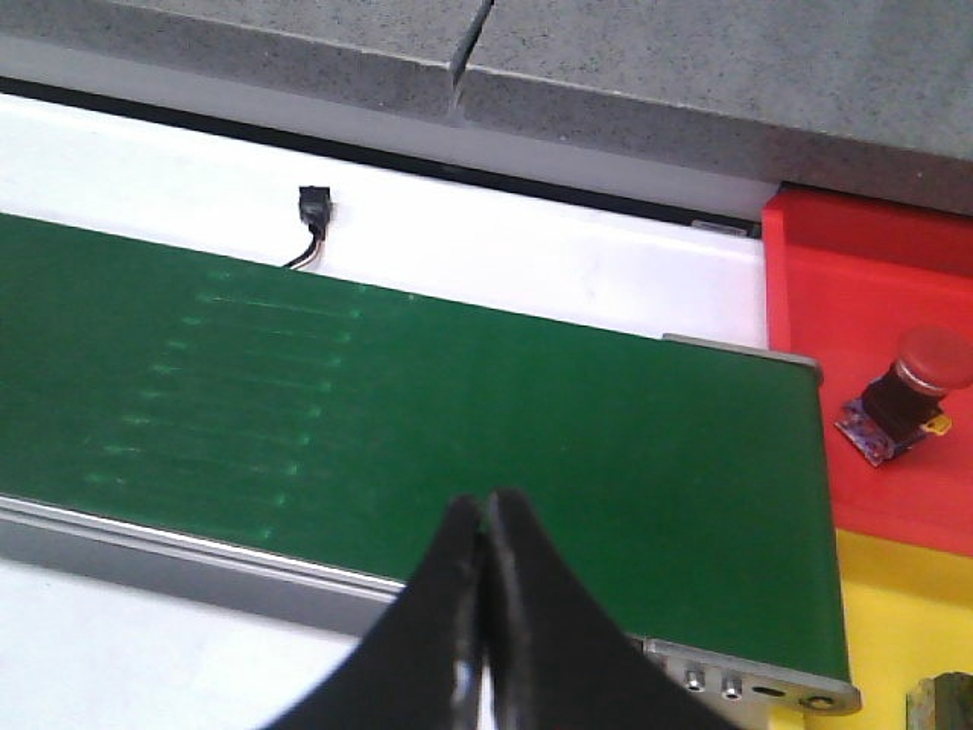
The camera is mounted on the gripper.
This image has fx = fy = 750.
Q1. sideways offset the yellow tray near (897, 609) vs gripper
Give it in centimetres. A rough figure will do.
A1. Right by 19 cm.

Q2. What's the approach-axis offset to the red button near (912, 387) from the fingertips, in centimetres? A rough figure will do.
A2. About 24 cm.

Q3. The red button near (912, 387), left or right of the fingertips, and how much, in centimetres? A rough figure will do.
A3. Right by 21 cm.

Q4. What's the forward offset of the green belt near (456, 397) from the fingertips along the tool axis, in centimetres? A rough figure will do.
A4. About 21 cm.

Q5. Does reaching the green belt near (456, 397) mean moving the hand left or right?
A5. Left.

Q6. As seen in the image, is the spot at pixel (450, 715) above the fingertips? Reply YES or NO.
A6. NO.

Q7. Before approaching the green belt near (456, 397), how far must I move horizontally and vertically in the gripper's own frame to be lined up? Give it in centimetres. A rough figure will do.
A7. Left by 2 cm and down by 7 cm.

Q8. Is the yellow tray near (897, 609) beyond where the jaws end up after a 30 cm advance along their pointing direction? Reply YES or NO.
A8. NO.

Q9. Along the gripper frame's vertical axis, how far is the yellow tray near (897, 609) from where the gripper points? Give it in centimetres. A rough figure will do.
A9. Down by 17 cm.

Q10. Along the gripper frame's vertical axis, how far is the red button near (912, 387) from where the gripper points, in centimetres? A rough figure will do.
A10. Down by 8 cm.

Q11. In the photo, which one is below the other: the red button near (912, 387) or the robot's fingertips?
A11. The robot's fingertips.

